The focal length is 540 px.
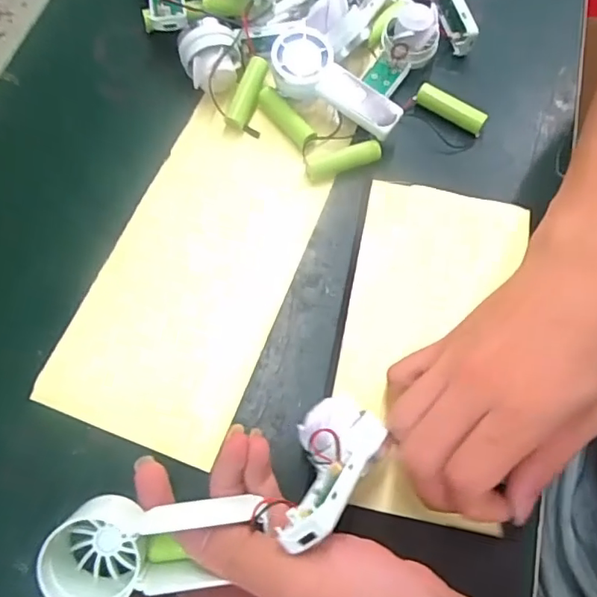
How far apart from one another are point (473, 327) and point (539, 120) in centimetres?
19.9

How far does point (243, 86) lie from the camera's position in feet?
1.196

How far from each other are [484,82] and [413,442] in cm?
27.9

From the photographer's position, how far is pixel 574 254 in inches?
10.20

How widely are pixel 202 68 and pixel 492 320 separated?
24.4cm

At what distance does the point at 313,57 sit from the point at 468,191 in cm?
13.3

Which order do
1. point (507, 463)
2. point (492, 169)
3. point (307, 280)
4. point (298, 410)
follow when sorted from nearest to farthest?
point (507, 463) < point (298, 410) < point (307, 280) < point (492, 169)

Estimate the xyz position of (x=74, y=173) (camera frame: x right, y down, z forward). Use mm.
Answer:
(-147, -82, 355)

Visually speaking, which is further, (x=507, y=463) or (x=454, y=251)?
(x=454, y=251)

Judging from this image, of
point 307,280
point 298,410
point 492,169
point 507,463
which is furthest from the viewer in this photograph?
point 492,169

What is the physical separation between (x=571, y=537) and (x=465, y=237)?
0.719ft

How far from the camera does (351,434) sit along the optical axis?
259 mm

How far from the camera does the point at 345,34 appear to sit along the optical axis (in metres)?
0.358

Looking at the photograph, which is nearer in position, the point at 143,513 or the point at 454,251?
the point at 143,513

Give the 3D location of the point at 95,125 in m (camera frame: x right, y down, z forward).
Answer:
(-0.138, -0.118, 0.370)

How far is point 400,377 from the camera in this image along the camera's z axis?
0.942ft

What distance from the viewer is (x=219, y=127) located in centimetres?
37.1

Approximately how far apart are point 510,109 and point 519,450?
0.259m

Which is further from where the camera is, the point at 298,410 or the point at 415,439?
the point at 298,410

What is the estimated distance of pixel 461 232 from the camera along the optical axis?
1.207 ft

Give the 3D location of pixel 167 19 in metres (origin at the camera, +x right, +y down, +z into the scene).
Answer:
(-0.088, -0.188, 0.364)

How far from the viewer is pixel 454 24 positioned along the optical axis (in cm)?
39.6

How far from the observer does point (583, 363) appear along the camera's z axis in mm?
239
